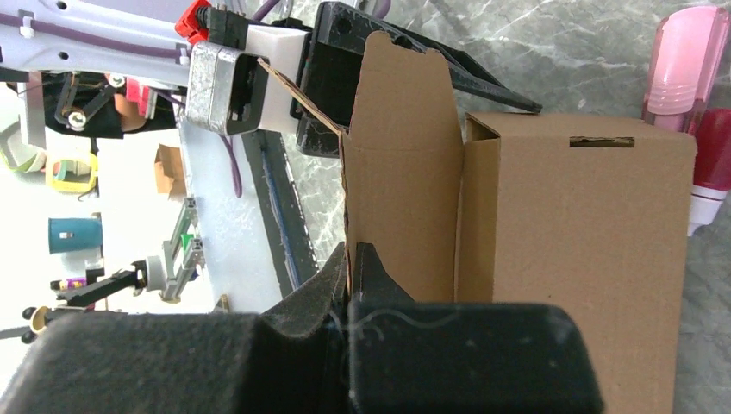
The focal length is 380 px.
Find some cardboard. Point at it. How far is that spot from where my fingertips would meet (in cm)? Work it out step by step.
Where the fingertips would meet: pixel (357, 252), depth ~ 14.9 cm
Cardboard: pixel (168, 159), depth ~ 268.3 cm
Ahead = object depth - fingertip depth = 268.3 - 14.9 = 253.4 cm
Right of the fingertips ~ -146.4 cm
Down from the fingertips ~ -34.5 cm
Total distance = sqrt(ahead**2 + right**2 + down**2) = sqrt(253.4**2 + (-146.4)**2 + (-34.5)**2) = 294.7 cm
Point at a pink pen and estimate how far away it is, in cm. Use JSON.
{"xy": [694, 29], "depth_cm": 17.1}
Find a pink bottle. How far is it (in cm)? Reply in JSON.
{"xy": [711, 174], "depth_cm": 16.7}
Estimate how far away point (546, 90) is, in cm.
24.2
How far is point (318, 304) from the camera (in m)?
0.085
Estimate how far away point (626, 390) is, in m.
0.164
